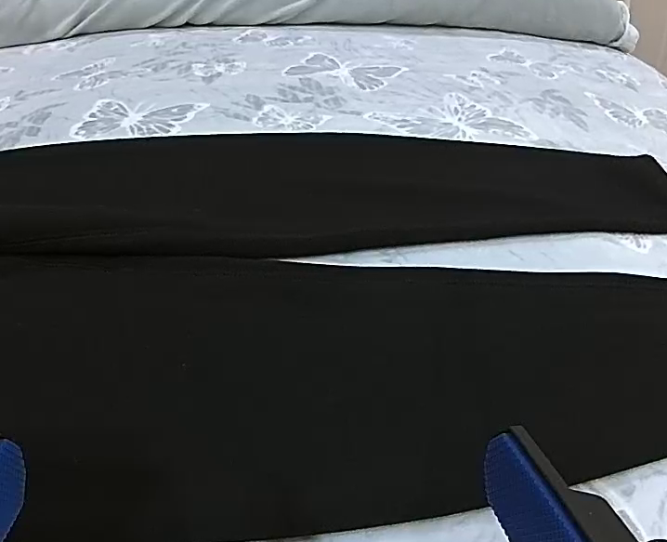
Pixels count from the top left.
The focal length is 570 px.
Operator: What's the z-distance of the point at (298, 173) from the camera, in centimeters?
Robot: 44.0 cm
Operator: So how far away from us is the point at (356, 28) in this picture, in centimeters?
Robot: 87.0 cm
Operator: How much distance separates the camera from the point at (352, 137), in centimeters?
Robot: 49.7 cm
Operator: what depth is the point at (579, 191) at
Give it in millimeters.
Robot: 451 mm
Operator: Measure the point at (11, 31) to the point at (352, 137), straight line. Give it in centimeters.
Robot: 71.6 cm
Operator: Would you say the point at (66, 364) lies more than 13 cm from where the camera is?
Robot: yes
